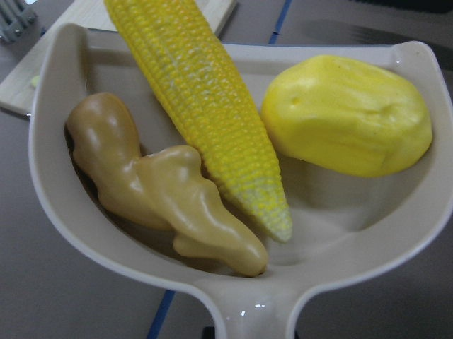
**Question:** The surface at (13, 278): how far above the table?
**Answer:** 0.0 centimeters

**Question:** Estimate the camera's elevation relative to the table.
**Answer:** 36.2 centimeters

